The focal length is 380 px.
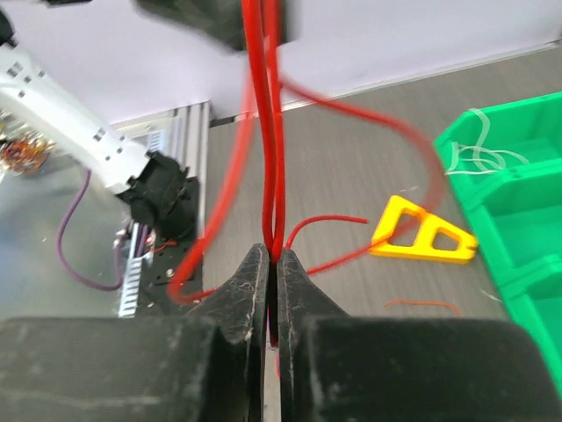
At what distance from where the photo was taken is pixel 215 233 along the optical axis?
0.603 metres

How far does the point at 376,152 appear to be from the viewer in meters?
0.631

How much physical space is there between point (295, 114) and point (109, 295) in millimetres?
453

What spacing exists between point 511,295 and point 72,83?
822 millimetres

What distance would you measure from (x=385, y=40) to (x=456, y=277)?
475 mm

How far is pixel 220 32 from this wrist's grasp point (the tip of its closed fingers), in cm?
8.1

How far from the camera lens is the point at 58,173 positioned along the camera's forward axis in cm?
77.7

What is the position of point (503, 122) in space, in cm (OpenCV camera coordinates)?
(31.8, -12.6, 54.0)

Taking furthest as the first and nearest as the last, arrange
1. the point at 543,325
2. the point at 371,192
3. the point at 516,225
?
1. the point at 371,192
2. the point at 516,225
3. the point at 543,325

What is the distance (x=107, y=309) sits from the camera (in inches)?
22.60

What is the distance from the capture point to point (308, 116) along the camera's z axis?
718 millimetres

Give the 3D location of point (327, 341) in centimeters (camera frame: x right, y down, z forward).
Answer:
(0.4, 1.2, 3.4)

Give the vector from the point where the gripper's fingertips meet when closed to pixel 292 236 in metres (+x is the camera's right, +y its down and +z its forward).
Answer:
(0.021, 0.021, 0.419)

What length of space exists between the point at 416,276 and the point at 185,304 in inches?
12.67

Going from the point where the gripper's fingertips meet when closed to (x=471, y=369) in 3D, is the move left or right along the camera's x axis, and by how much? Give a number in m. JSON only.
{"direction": "right", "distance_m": 0.019}

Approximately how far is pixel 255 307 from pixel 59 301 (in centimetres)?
62.4

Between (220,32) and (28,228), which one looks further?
(28,228)

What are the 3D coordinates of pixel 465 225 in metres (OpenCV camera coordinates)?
(0.255, 0.020, 0.521)

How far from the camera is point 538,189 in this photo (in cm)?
47.3

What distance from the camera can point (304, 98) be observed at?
0.774 m

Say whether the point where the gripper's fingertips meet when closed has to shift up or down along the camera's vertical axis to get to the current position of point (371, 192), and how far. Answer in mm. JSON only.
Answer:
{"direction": "up", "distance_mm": 47}

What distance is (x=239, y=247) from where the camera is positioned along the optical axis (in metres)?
0.583

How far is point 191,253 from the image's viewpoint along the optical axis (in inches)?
23.22

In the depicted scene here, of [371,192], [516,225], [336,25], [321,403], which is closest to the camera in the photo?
[321,403]

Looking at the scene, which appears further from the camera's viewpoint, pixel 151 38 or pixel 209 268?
pixel 151 38

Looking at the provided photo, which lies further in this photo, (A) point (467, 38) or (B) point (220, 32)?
(A) point (467, 38)

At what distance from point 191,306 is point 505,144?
0.525 metres
